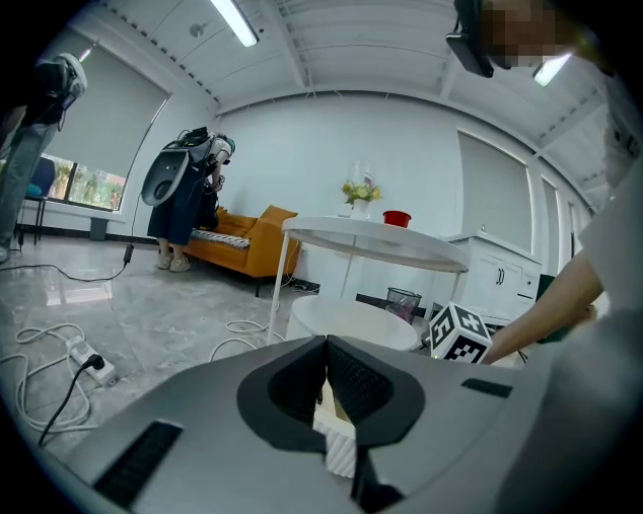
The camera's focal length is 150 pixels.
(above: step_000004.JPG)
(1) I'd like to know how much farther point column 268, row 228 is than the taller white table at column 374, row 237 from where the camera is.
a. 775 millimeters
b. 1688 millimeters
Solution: a. 775 millimeters
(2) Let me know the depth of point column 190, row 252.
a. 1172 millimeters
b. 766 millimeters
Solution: a. 1172 millimeters
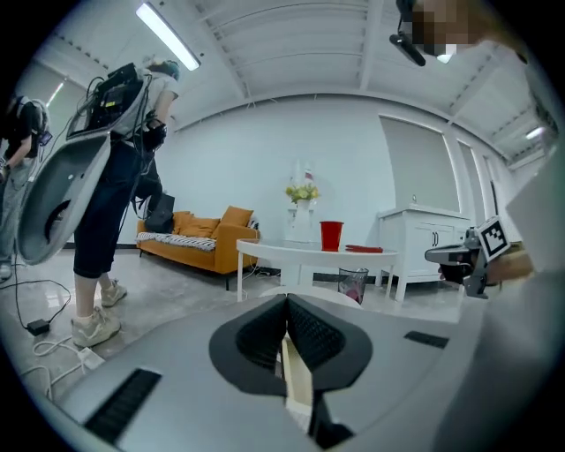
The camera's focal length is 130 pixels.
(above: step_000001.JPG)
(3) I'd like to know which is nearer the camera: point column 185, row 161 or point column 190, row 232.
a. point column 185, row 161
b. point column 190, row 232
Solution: b. point column 190, row 232
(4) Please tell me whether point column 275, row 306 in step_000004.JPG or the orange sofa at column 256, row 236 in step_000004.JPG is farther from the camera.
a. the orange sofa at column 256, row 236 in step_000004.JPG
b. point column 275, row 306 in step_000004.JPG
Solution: a. the orange sofa at column 256, row 236 in step_000004.JPG
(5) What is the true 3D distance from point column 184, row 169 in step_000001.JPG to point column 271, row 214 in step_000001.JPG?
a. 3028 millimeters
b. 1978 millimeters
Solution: b. 1978 millimeters
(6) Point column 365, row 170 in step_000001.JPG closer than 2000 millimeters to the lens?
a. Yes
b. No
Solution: a. Yes
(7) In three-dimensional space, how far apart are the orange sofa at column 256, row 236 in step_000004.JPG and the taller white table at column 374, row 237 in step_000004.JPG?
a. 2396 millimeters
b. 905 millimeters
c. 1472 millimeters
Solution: b. 905 millimeters
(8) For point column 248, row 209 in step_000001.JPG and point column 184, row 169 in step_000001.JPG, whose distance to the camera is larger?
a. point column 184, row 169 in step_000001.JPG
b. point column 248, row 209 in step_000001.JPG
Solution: a. point column 184, row 169 in step_000001.JPG
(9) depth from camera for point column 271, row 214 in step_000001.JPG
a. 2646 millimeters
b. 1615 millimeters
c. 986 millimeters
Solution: b. 1615 millimeters
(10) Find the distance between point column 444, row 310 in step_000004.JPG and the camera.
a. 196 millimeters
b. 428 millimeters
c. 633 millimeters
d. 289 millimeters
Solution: a. 196 millimeters
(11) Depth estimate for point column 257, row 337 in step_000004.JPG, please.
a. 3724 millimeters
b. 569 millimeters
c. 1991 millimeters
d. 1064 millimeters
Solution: b. 569 millimeters
